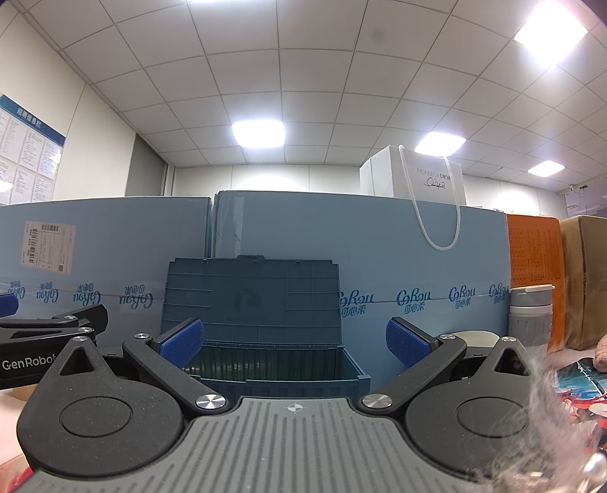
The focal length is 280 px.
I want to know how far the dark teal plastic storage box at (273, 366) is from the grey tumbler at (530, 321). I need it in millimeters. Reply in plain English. From the dark teal plastic storage box at (273, 366) to the grey tumbler at (530, 321) it is 371 mm.
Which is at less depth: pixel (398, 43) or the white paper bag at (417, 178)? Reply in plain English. Comparing pixel (398, 43) and the white paper bag at (417, 178), the smaller distance from the camera belongs to the white paper bag at (417, 178).
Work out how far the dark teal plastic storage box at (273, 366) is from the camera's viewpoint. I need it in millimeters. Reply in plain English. In this image, the depth of the dark teal plastic storage box at (273, 366) is roughly 281 mm.
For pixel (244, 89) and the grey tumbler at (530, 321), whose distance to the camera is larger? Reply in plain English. Of pixel (244, 89) and the grey tumbler at (530, 321), the one with the larger depth is pixel (244, 89).
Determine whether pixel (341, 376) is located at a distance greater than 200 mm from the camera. yes
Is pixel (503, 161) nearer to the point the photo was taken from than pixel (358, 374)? no
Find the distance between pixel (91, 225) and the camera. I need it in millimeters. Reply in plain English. Along the camera's viewing axis, pixel (91, 225) is 331 mm out.
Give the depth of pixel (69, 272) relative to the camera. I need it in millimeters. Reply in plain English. The camera is separated from pixel (69, 272) by 320 mm.
